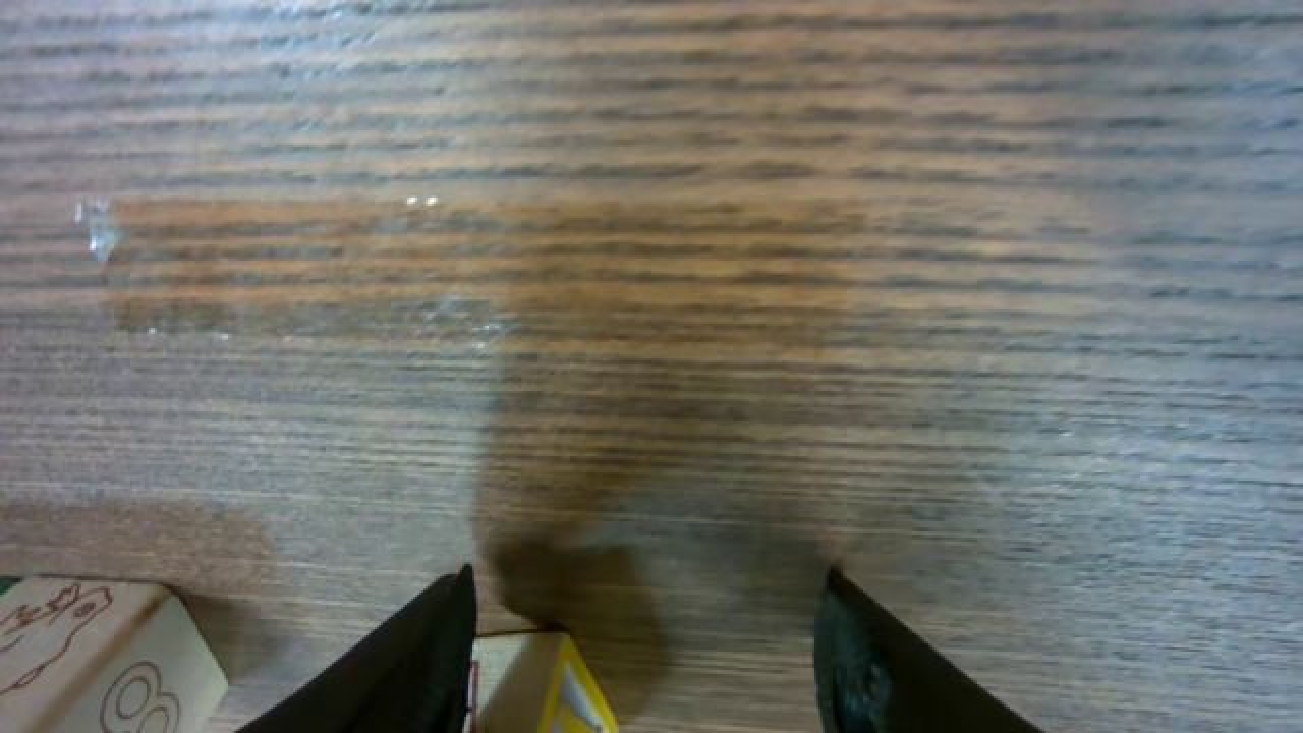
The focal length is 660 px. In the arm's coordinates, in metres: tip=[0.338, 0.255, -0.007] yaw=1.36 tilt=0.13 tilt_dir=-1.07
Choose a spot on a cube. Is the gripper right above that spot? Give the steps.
Cube: at (532, 685)
Spot straight below the gripper: (647, 583)
Gap right in the image ≈ -0.016 m
Gap up in the image ≈ -0.014 m
Image right, in the arm's axes = (cos(yaw), sin(yaw)) = (cos(1.36), sin(1.36)) = (0.209, 0.978)
Image up, in the arm's axes = (-sin(yaw), cos(yaw)) = (-0.978, 0.209)
Move = gap right × image right + gap up × image up = -0.016 × (0.209, 0.978) + (-0.014) × (-0.978, 0.209) = (0.010, -0.019) m
Target = tip + move = (0.338, 0.255) + (0.010, -0.019) = (0.348, 0.236) m
Length of the move = √(0.010² + (-0.019)²) = 0.021 m
Lined up (within 0.02 m)? 0.021 ≥ 0.02, so no
